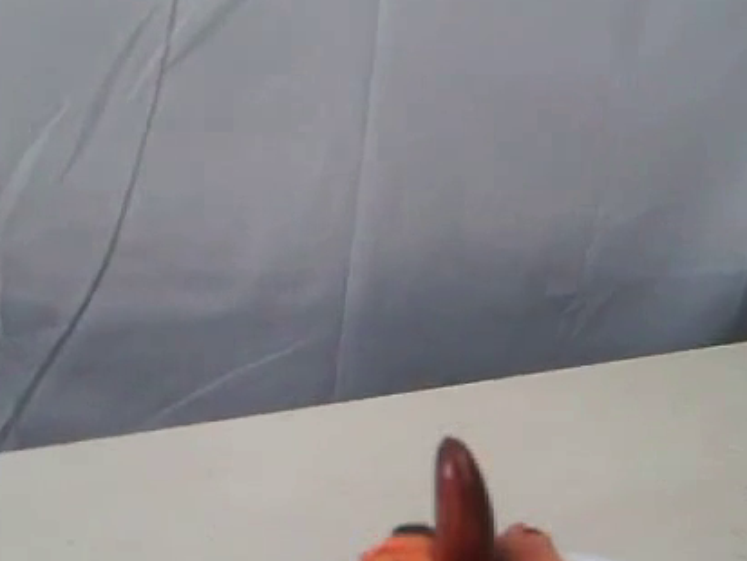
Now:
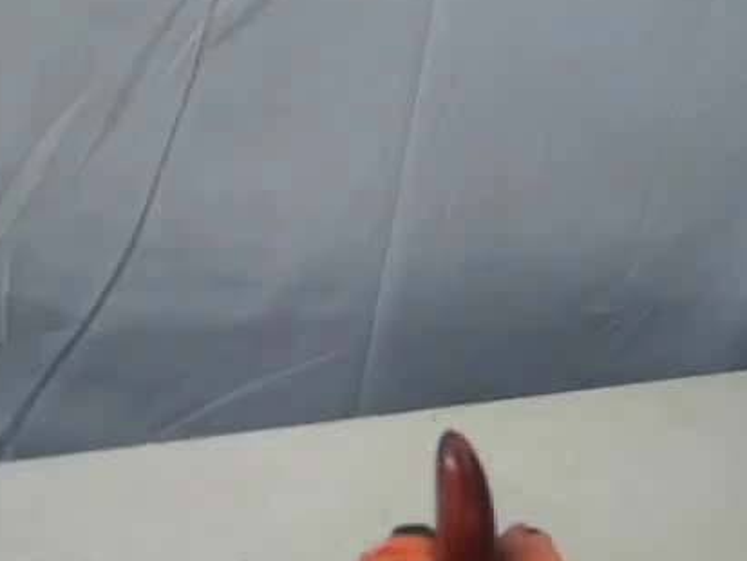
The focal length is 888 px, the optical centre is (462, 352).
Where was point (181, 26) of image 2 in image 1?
[148, 46]
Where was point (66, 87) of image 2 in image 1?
[44, 107]
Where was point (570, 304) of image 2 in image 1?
[533, 287]
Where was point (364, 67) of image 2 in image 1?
[321, 76]
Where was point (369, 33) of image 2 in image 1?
[325, 44]
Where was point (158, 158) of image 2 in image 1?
[132, 167]
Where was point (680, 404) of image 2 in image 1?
[634, 378]
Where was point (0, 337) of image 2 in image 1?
out of view
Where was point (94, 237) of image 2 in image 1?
[78, 242]
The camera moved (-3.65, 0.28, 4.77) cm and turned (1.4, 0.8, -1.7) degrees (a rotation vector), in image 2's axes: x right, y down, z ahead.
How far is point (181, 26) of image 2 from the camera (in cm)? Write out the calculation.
Match in image 1: (148, 46)
Lens distortion: small
Corrected for the turn = (148, 46) rotated by (-1.4, -0.8, 1.7) degrees = (146, 59)
Parallax in x = 146 - 181 = -35 px
Pixels from centre = 146 - 462 = -316 px
Depth = (focal length × move right - pixels from centre × move ahead) / parallax = (888 × (-3.65) - (-316) × 4.77) / (-35) = (-3241.2 - (-1507.32)) / (-35) = -1733.88 / (-35) = 49.5 cm
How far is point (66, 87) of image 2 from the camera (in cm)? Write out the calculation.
Match in image 1: (44, 107)
Lens distortion: small
Corrected for the turn = (44, 107) rotated by (-1.4, -0.8, 1.7) degrees = (39, 116)
Parallax in y = 116 - 87 = 29 px
Pixels from centre = 116 - 352 = -236 px
Depth = (focal length × move down - pixels from centre × move ahead) / parallax = (888 × 0.28 - (-236) × 4.77) / 29 = (248.64 - (-1125.72)) / 29 = 1374.36 / 29 = 47.4 cm
